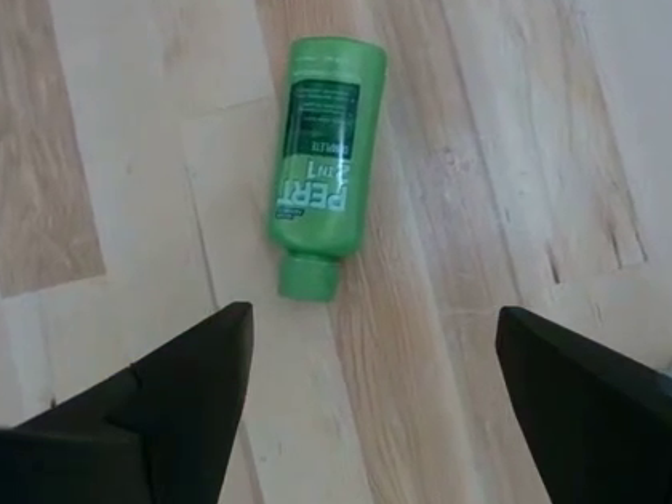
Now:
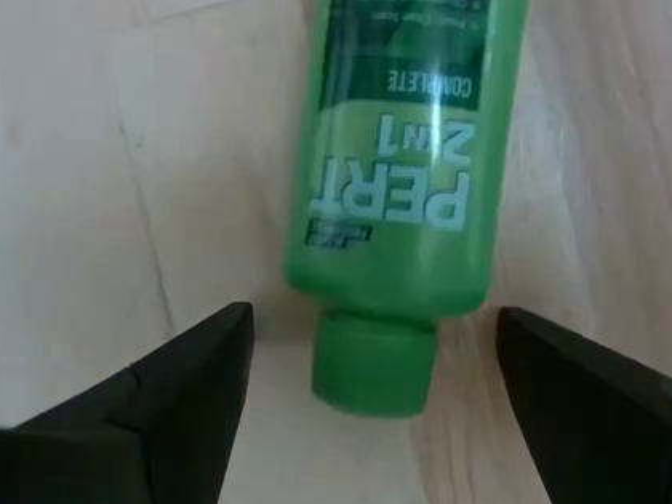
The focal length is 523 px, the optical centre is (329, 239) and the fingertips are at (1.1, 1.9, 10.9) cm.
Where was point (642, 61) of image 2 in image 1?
[448, 137]
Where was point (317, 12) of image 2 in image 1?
[283, 113]
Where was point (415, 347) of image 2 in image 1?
[328, 268]
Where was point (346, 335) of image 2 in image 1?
[294, 261]
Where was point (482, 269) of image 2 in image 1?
[357, 231]
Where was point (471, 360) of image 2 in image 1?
[364, 288]
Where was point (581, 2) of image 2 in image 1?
[417, 108]
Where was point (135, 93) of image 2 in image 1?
[193, 150]
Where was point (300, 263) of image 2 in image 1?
[272, 227]
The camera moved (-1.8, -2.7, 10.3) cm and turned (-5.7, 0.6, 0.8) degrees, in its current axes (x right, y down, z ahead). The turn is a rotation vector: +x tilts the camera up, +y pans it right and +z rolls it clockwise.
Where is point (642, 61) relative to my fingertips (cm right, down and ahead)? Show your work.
In image 1: (448, 137)
Lens distortion: small
With the camera's turn undone = (448, 137) rotated by (5.7, -0.6, -0.8) degrees = (443, 80)
Parallax in x = 443 - 642 = -199 px
Pixels from centre = 443 - 329 = 114 px
Depth = (focal length * move right - pixels from centre * move ahead) / parallax = (523 * (-1.8) - 114 * 10.3) / (-199) = (-941.4 - 1174.2) / (-199) = -2115.6 / (-199) = 10.6 cm
Right of the camera = (x - centre x) * depth / focal length = (642 - 329) * 10.6 / 523 = 6.3 cm
Down from the camera = (y - centre y) * depth / focal length = (61 - 239) * 10.6 / 523 = -3.6 cm
Offset = (right, down, depth) - fingertips = (6.3, -3.6, 10.6) - (1.1, 1.9, 10.9) = (5.2, -5.5, -0.3) cm
Between the fingers? no
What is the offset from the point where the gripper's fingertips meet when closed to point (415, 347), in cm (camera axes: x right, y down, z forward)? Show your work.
In image 1: (328, 268)
Lens distortion: small
With the camera's turn undone = (328, 268) rotated by (5.7, -0.6, -0.8) degrees = (323, 216)
Parallax in y = 216 - 347 = -131 px
Pixels from centre = 216 - 239 = -23 px
Depth = (focal length * move down - pixels from centre * move ahead) / parallax = (523 * (-2.7) - (-23) * 10.3) / (-131) = (-1412.1 - (-236.9)) / (-131) = -1175.2 / (-131) = 9.0 cm
Right of the camera = (x - centre x) * depth / focal length = (415 - 329) * 9.0 / 523 = 1.5 cm
Down from the camera = (y - centre y) * depth / focal length = (347 - 239) * 9.0 / 523 = 1.9 cm
Offset = (right, down, depth) - fingertips = (1.5, 1.9, 9.0) - (1.1, 1.9, 10.9) = (0.4, 0.0, -1.9) cm
Between the fingers? yes
